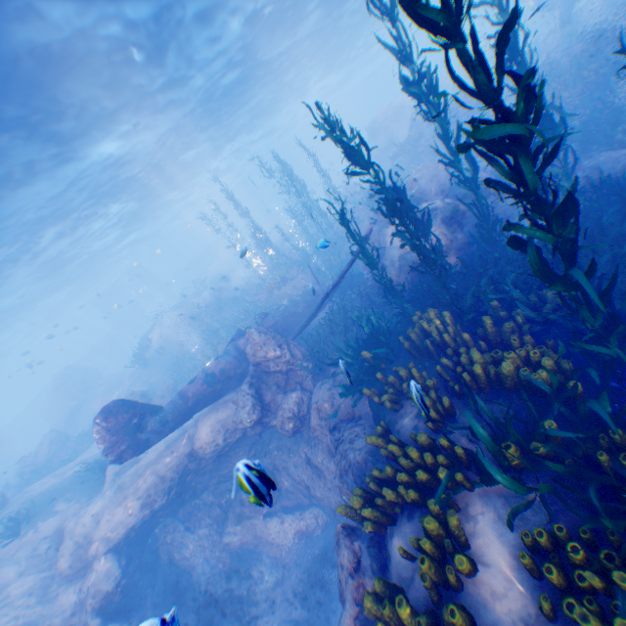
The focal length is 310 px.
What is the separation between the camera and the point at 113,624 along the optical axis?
8.92m

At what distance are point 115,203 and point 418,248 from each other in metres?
27.3

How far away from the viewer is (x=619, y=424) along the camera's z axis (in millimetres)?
3865

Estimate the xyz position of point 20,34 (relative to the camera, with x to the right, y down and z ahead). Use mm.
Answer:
(-8168, -7758, 8727)

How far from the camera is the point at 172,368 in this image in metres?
22.5

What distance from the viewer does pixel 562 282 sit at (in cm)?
391

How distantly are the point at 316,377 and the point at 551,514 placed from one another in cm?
813

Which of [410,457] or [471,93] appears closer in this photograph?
[471,93]

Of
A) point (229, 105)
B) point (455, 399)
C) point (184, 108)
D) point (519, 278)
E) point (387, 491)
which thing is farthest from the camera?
point (229, 105)

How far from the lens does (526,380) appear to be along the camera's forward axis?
4.59m

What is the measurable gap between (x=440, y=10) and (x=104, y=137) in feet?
62.2

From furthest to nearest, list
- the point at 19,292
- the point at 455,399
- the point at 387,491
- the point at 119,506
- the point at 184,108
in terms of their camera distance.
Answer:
the point at 19,292, the point at 184,108, the point at 119,506, the point at 455,399, the point at 387,491

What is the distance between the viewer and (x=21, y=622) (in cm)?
958

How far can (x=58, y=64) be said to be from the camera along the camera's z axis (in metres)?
10.4

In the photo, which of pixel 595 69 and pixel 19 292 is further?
pixel 19 292

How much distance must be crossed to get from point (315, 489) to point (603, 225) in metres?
10.1

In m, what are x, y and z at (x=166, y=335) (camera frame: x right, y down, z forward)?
(-12.18, 1.83, 26.08)

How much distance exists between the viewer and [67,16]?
9.23 m

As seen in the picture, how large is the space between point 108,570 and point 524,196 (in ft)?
47.6

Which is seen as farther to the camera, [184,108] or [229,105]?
[229,105]

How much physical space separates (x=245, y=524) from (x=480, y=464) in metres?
10.5

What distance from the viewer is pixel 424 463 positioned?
4.50 metres

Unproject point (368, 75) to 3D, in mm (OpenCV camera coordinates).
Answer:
(11377, -48832, 64438)
